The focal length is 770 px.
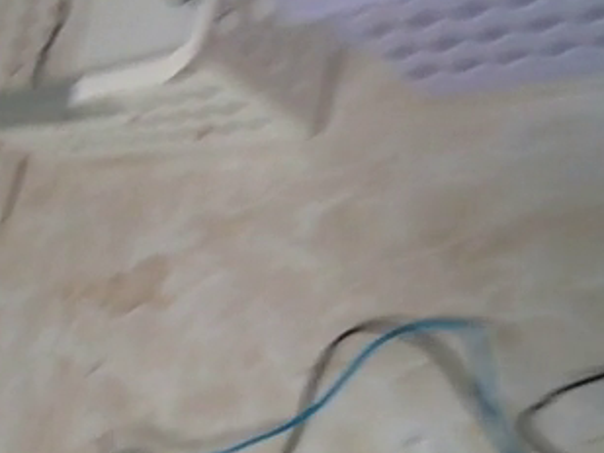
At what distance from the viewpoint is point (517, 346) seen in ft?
0.808

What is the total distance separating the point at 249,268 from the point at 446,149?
9.1 cm

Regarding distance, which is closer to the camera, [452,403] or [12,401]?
[452,403]

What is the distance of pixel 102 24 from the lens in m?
0.443

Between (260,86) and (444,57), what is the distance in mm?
66

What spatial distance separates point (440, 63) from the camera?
0.268 meters

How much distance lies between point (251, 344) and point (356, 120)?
9.9cm

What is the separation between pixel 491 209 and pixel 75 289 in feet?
0.693

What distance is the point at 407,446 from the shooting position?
25.3 centimetres

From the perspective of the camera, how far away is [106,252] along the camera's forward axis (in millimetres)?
374

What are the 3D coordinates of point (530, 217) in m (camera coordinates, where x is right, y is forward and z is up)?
(0.072, 0.260, 0.002)

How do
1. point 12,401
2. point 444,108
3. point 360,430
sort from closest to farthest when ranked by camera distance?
1. point 360,430
2. point 444,108
3. point 12,401

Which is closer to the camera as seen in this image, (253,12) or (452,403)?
(452,403)

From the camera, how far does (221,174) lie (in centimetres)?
34.7

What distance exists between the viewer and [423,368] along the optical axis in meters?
0.260

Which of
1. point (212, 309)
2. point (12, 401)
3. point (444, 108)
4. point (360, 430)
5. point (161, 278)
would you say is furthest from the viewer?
point (12, 401)

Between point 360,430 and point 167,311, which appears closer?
point 360,430

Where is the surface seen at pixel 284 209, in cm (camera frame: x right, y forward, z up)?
(-0.8, 31.9, 0.7)

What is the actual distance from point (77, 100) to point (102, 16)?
17.8 cm

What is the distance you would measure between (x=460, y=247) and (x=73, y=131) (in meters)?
0.180

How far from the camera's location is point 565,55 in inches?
10.06

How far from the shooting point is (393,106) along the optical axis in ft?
1.007

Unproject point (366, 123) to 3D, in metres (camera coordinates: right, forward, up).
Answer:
(0.024, 0.311, 0.040)
